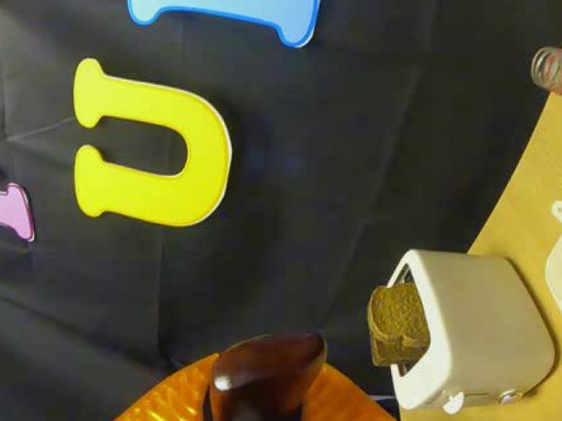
distance camera point column 445, row 207
Report lengths in centimetres.
Answer:
65.9
Depth to point column 118, row 260, please. Report lengths in centimetres.
Answer:
82.6
depth from camera for point column 399, row 190
Report lengths in centimetres.
Answer:
65.4
For point column 505, row 37 and point column 518, row 174, which is farther from the camera?
Answer:
point column 518, row 174
